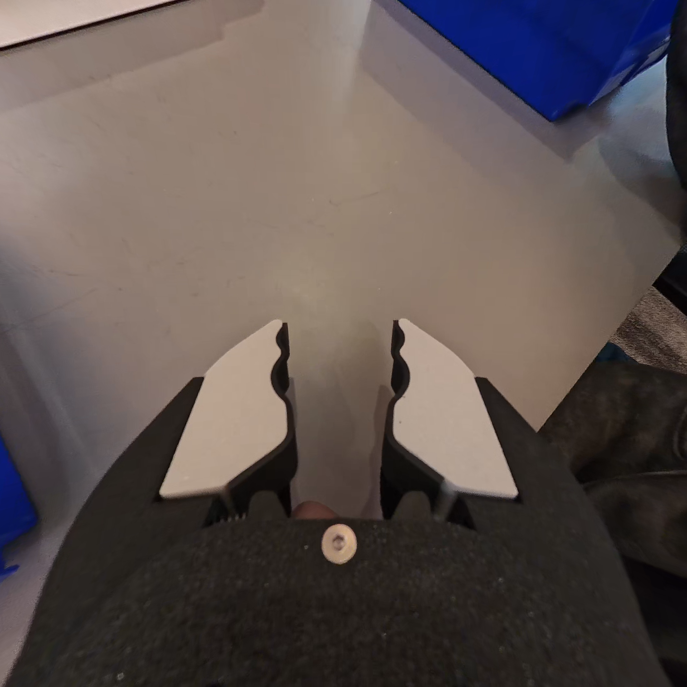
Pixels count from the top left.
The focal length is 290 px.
Input: Please estimate how far the point at (470, 583) lies from the point at (55, 149).
a. 33.3 centimeters
b. 19.6 centimeters
Output: a. 33.3 centimeters
Input: Looking at this photo, is the point at (55, 149) or the point at (34, 354) farther from where the picture was taken?
a. the point at (55, 149)
b. the point at (34, 354)
Output: a. the point at (55, 149)
Input: Next, the distance between the point at (34, 354) and the point at (425, 404).
a. 46.1 centimeters
b. 10.0 centimeters
c. 99.0 centimeters
d. 21.4 centimeters
Output: d. 21.4 centimeters
Input: From the camera, how far is the point at (237, 269)?
a. 19.5 centimeters
b. 40.5 centimeters
Output: a. 19.5 centimeters
